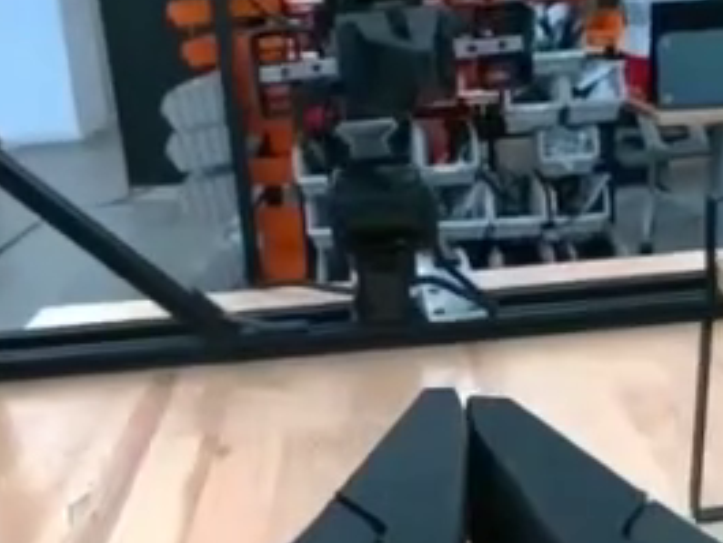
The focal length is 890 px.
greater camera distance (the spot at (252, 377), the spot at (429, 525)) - The spot at (252, 377).
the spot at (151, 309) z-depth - 81.6 centimetres.
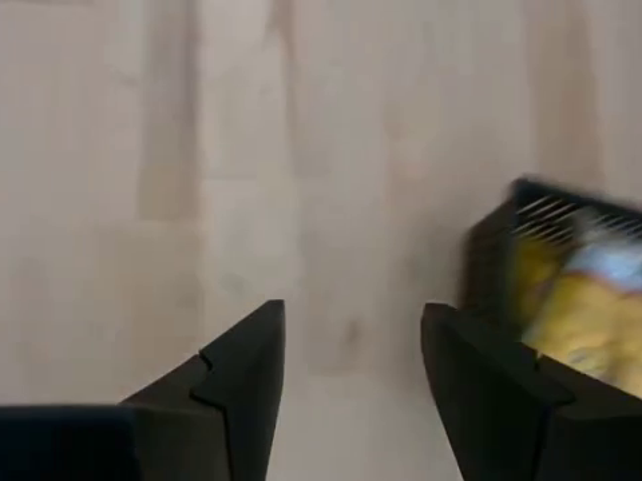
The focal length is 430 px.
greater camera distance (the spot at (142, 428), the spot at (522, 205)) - The spot at (522, 205).
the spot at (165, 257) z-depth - 19.6 centimetres.
